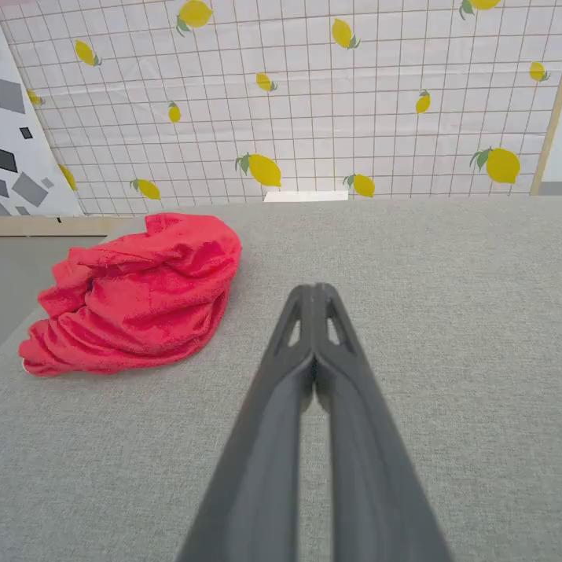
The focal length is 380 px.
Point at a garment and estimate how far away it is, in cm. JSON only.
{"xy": [134, 295], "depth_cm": 28.9}
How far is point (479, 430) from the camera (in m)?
0.23
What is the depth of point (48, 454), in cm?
25.6
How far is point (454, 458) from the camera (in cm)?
22.5
